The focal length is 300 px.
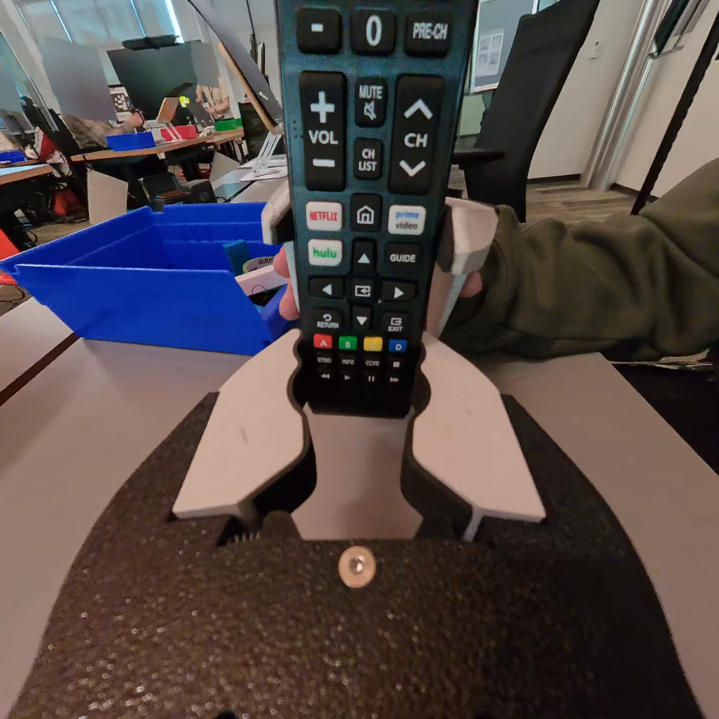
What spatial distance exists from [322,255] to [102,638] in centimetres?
9.3

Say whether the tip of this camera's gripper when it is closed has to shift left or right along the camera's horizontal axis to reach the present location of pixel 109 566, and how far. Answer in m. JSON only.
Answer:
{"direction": "left", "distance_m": 0.043}

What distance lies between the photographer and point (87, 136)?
2.638m

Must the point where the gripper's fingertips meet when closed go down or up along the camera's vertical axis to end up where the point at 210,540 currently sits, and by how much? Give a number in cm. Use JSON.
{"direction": "down", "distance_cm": 4.4}

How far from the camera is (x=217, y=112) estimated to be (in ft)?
14.438

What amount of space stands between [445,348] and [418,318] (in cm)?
1.7

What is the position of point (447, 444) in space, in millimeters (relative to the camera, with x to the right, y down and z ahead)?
(22, 21, 75)

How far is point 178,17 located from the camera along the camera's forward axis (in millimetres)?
4755

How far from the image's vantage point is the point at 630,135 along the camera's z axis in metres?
2.786

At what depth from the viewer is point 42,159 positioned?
330.7 centimetres

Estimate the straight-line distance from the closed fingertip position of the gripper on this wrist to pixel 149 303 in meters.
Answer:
0.257

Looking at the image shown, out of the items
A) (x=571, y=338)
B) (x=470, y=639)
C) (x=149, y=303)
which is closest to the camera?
(x=470, y=639)

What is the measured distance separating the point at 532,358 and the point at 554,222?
121 mm

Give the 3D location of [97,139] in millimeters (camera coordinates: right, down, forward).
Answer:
(-2293, -1926, 2637)

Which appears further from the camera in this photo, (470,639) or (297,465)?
(297,465)

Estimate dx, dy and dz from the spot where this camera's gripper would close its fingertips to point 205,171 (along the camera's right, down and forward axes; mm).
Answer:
(-1972, -2399, 3727)

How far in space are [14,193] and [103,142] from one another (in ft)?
5.688

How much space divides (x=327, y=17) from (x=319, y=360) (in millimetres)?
91

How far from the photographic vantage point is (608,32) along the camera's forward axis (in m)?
2.664

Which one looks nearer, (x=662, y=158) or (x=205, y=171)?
(x=662, y=158)

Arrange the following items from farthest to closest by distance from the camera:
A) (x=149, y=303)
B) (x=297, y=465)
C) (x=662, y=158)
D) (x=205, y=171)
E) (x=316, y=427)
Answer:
(x=205, y=171) > (x=662, y=158) > (x=149, y=303) > (x=316, y=427) > (x=297, y=465)

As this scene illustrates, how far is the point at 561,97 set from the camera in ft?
9.781

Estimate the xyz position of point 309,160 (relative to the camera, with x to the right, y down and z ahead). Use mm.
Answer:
(-14, -54, 82)

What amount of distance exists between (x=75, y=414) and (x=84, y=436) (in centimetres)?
3.8

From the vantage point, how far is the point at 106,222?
1.331 ft

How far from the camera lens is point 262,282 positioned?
0.332m
